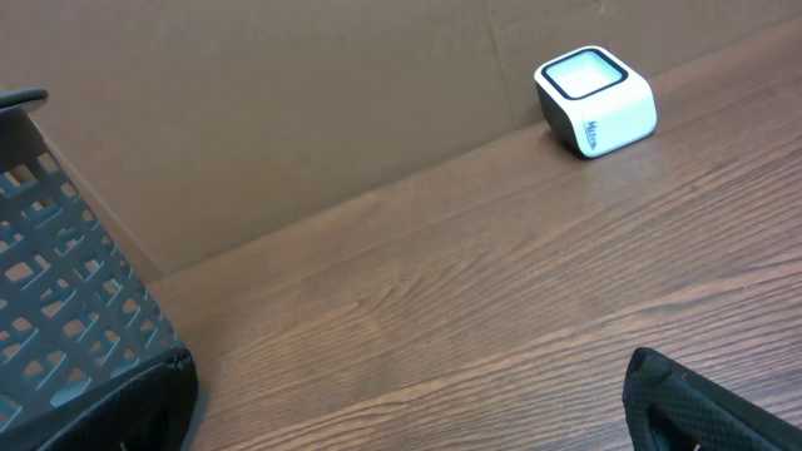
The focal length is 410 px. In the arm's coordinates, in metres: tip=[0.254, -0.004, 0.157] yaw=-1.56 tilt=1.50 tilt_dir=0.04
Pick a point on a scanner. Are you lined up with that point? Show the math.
Scanner: pixel (598, 100)
Where the gripper would land, going straight down: below the picture
Error right in the picture ≈ 0.187 m
Error up in the picture ≈ 0.383 m
Picture right, in the arm's axes = (cos(yaw), sin(yaw)) = (cos(-1.56), sin(-1.56)) = (0.011, -1.000)
Picture up, in the arm's axes = (-sin(yaw), cos(yaw)) = (1.000, 0.011)
Move = error right * picture right + error up * picture up = 0.187 * (0.011, -1.000) + 0.383 * (1.000, 0.011) = (0.385, -0.183) m
New position = tip + move = (0.254, -0.004) + (0.385, -0.183) = (0.639, -0.187) m
Length of the move = sqrt(0.385^2 + (-0.183)^2) = 0.426 m
Lined up (within 0.02 m)? 0.426 >= 0.02, so no
